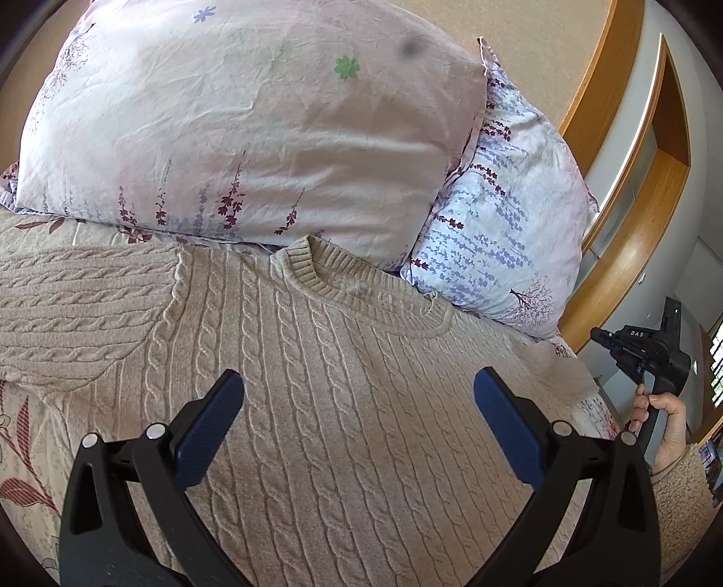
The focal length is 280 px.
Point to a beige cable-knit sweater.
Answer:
(316, 343)

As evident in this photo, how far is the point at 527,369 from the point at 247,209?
394mm

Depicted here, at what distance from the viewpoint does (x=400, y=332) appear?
0.27 m

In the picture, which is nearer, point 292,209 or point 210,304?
point 210,304

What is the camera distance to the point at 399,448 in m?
0.16

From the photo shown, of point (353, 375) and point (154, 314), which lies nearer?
point (154, 314)

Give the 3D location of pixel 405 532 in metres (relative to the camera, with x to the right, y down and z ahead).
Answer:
(0.025, 0.132, 0.112)

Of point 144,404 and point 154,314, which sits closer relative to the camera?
point 144,404

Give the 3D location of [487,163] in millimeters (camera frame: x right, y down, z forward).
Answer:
(172, -177, 316)

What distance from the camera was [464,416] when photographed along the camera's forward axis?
0.21m

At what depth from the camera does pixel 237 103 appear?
15.6 cm

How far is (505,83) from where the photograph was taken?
298 millimetres

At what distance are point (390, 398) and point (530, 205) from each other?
0.36 m

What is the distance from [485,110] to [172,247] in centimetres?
41.6

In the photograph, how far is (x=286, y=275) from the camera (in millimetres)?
253

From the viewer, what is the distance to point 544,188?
35.1 cm

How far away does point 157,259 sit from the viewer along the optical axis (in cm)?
17.6

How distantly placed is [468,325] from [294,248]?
0.24 meters
